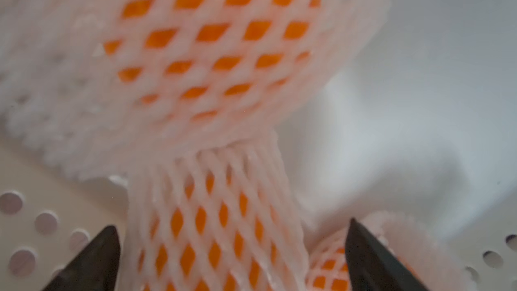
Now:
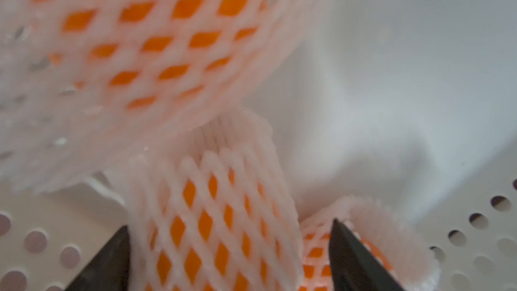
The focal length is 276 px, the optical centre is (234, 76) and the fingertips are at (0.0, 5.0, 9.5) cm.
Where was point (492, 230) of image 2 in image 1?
out of view
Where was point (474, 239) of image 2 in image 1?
[511, 262]
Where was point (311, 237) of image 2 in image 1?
[326, 250]
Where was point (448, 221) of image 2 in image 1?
[482, 241]
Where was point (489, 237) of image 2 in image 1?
out of view
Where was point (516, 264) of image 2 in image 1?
out of view
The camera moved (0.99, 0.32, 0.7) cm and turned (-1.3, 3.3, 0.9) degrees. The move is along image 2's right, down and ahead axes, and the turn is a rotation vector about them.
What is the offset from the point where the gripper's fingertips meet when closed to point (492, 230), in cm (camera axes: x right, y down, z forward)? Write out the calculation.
Same point in image 1: out of view, so can't triangulate
Estimated depth ≈ 14.3 cm
Right of the camera ≈ 13.5 cm
Down from the camera ≈ 7.5 cm
Offset = (right, down, depth) − fingertips = (13.5, 7.5, 14.3) − (0.0, 5.0, 9.5) = (13.5, 2.5, 4.8) cm
Between the fingers? no
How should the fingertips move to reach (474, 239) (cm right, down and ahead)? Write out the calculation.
Same point in image 1: (511, 262)
Lens distortion: small
With the camera's turn undone = (511, 262) rotated by (1.3, -3.3, -0.9) degrees = (480, 240)
Shift in x = 480 − 474 = 6 px, too small to triangulate
Estimated depth ≈ 14.6 cm
Right of the camera ≈ 12.8 cm
Down from the camera ≈ 8.1 cm
Offset = (right, down, depth) − fingertips = (12.8, 8.1, 14.6) − (0.0, 5.0, 9.5) = (12.8, 3.1, 5.1) cm
Between the fingers? no
